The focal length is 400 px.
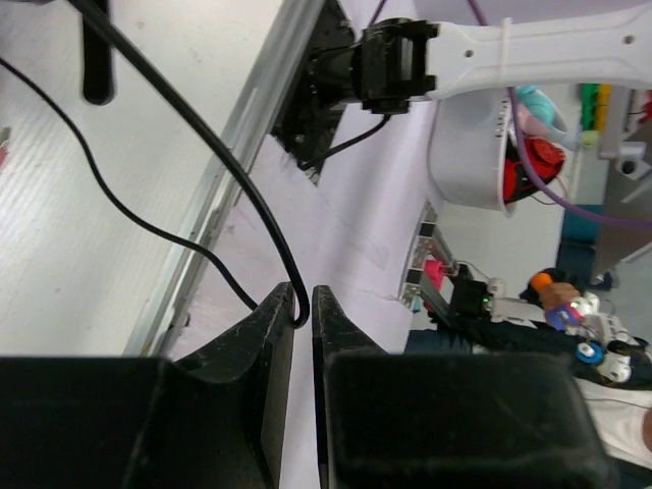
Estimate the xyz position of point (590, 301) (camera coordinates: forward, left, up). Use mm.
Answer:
(926, -636, -123)

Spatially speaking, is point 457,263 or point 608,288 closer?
point 457,263

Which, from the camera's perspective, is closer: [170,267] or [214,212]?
[170,267]

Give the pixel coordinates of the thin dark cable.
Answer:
[239, 173]

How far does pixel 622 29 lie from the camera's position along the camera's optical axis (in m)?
0.318

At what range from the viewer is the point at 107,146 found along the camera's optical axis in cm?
29.0

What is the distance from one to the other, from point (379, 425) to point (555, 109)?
1037 millimetres

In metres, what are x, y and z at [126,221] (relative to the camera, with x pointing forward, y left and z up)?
(0.311, 0.149, 0.021)

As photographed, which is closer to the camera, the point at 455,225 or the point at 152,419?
the point at 152,419

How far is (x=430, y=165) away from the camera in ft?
2.749

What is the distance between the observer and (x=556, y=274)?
1019 millimetres

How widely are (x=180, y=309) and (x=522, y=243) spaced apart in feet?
7.223

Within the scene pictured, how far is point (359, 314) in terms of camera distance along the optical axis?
2.209ft

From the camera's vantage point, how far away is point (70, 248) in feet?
0.912

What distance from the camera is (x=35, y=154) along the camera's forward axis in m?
0.253

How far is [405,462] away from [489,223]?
247.4 cm

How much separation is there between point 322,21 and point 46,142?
34.4 cm

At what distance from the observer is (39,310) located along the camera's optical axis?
0.874 feet
